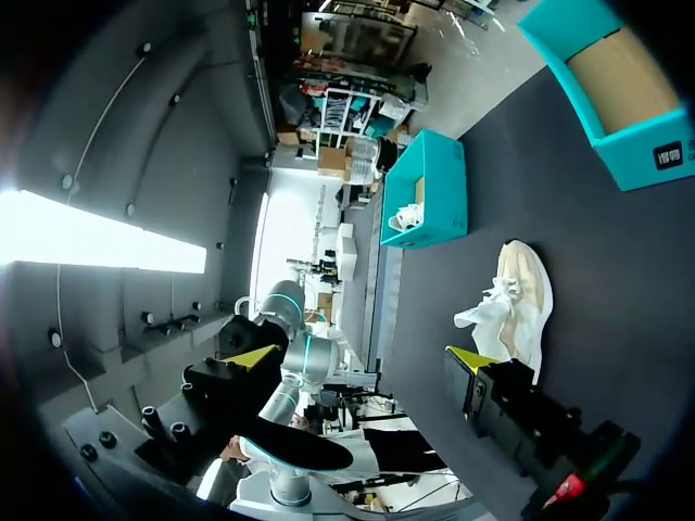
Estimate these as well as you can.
[INFO] the spot at (260,148) range from camera (feet): 14
[INFO] the spot at (306,105) distance to camera (feet): 9
[INFO] lens-to-spot at (270,272) distance (feet): 15
[INFO] the spot at (192,276) camera depth (feet): 11
[INFO] lens-to-spot at (202,287) distance (feet): 12
